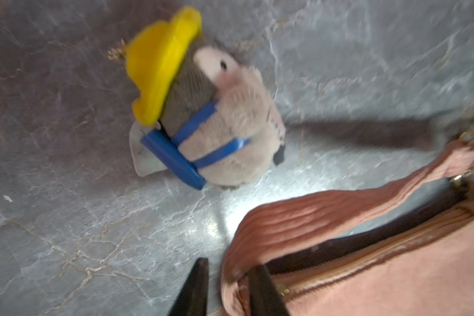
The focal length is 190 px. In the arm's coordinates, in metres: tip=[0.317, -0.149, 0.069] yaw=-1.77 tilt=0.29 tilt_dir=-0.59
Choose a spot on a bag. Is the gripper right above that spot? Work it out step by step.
Bag: pixel (427, 279)
Where the gripper would land: (219, 210)
Error right in the image ≈ 0.191 m
Error up in the image ≈ -0.073 m
Image right, in the arm's axes = (cos(yaw), sin(yaw)) = (cos(-1.77), sin(-1.77)) = (-0.198, -0.980)
Image up, in the arm's axes = (-sin(yaw), cos(yaw)) = (0.980, -0.198)
Move = error right · image right + error up · image up = 0.191 · (-0.198, -0.980) + (-0.073) · (0.980, -0.198) = (-0.109, -0.173) m
Goal = tip + move = (0.317, -0.149) + (-0.109, -0.173) = (0.208, -0.322) m
Distance to move = √((-0.109)² + (-0.173)²) = 0.204 m
Lined up (within 0.02 m)? 0.204 ≥ 0.02, so no
